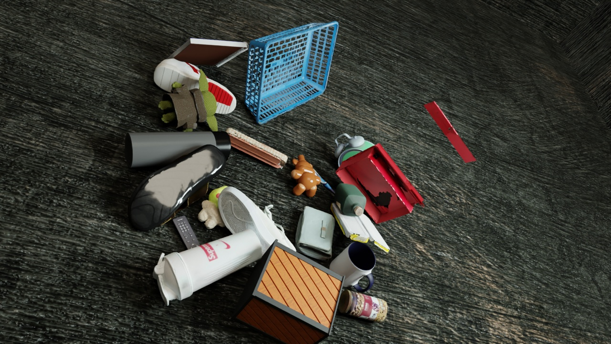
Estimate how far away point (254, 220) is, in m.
0.994
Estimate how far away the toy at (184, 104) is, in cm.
116.4
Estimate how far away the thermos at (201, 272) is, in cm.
92.1
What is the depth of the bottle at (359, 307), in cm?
105.6
